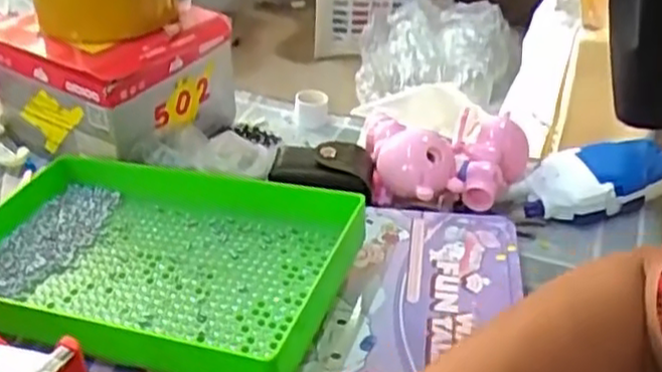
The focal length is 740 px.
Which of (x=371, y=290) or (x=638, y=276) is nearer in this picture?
(x=638, y=276)

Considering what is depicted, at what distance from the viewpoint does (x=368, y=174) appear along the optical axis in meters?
0.579

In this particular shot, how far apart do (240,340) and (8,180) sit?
0.284 metres

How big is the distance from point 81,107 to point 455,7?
215.9 centimetres

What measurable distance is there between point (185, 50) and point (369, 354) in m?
0.301

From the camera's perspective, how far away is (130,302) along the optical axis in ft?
1.505

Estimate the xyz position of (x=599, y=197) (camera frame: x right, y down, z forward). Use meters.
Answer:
(0.203, 0.009, 0.556)

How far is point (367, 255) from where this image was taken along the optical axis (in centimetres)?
51.6

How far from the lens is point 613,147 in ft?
1.938

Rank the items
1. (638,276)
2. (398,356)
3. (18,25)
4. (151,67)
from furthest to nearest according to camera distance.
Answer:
(18,25), (151,67), (398,356), (638,276)

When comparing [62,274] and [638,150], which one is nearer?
[62,274]

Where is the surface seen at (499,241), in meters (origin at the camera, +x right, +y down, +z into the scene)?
(0.120, 0.040, 0.524)

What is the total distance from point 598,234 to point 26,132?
48.0cm

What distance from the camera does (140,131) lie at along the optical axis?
58.3 centimetres

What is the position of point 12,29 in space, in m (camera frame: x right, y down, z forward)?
(-0.319, -0.157, 0.745)

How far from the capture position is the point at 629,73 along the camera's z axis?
0.521 metres

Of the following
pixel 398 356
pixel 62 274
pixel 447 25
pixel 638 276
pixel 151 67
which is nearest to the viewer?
pixel 638 276

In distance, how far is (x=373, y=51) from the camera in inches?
98.61

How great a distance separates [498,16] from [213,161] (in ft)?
6.416

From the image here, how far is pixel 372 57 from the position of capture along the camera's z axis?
2444 millimetres

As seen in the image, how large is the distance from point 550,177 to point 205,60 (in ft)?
0.999

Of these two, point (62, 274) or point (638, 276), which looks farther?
point (62, 274)

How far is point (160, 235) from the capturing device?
20.24 inches
